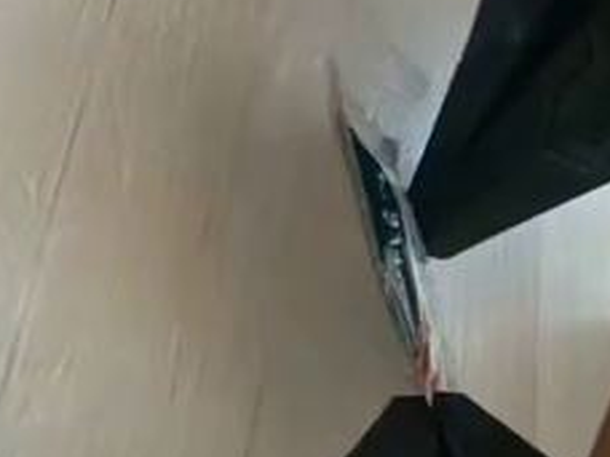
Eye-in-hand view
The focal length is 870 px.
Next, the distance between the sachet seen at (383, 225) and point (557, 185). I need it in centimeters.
~3.3 cm
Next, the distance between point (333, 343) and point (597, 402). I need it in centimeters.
~9.7 cm
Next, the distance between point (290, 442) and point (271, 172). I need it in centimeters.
~4.4 cm
